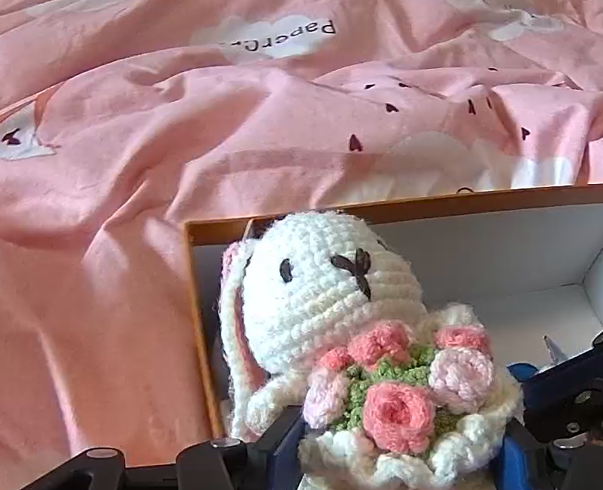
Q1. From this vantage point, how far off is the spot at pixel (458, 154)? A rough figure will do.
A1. 43 centimetres

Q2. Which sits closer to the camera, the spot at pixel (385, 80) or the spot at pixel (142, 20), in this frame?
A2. the spot at pixel (385, 80)

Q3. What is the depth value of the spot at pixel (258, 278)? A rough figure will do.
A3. 15 centimetres

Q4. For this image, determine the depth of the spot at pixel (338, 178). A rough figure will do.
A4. 41 centimetres

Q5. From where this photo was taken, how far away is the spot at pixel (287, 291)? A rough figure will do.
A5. 15 centimetres

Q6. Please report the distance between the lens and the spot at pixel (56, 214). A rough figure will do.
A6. 39 centimetres

